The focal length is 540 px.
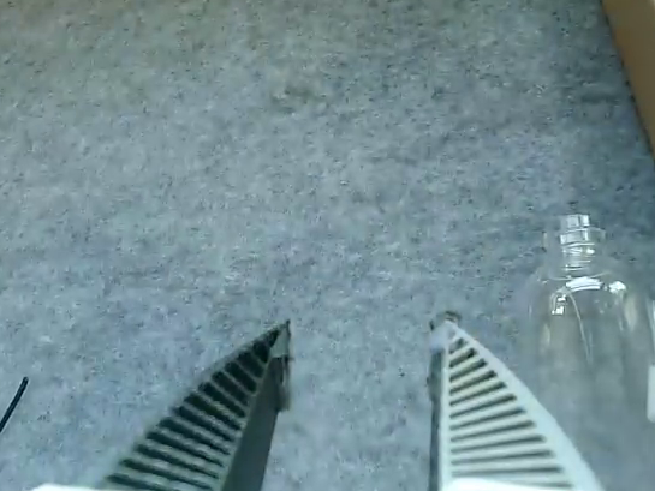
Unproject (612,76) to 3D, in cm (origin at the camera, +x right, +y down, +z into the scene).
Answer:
(12.4, -7.4, 24.5)

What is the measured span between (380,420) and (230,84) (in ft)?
0.611

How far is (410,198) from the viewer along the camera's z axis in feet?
0.783

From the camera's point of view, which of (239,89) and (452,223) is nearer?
(452,223)

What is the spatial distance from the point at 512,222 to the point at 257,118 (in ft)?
0.435

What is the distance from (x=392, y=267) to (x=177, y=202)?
11.0cm

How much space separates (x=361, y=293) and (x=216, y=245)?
72mm

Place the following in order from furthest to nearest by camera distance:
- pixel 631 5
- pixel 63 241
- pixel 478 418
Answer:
pixel 63 241 > pixel 631 5 > pixel 478 418

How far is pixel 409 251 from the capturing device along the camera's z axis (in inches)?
9.01

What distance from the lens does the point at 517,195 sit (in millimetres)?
230

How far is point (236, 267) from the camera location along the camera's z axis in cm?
24.1

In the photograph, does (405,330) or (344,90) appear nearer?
(405,330)

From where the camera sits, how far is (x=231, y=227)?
0.821ft

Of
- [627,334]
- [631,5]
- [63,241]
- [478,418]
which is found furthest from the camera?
[63,241]

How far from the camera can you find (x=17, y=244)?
27.1 cm

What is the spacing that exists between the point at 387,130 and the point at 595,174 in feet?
0.293

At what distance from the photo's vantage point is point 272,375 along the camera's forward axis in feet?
0.391

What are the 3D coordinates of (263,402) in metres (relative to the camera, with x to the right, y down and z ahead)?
(-0.013, 0.033, 0.112)

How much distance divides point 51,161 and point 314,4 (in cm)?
16.5

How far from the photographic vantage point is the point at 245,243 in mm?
246

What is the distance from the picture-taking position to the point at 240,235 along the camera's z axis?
24.8cm

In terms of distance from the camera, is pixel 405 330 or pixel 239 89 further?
pixel 239 89

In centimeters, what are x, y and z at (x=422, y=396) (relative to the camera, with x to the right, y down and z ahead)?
(3.6, 5.7, 20.4)
